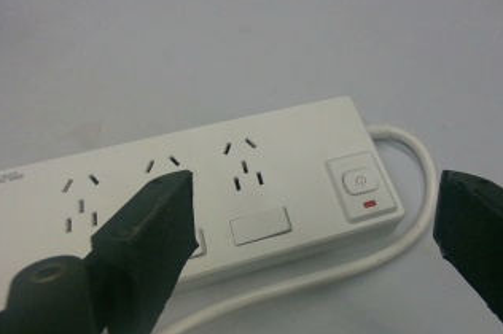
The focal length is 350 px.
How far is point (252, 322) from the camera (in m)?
0.179
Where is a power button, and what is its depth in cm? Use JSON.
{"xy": [358, 180], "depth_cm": 18.8}
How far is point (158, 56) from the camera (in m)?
0.264
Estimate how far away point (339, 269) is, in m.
0.180
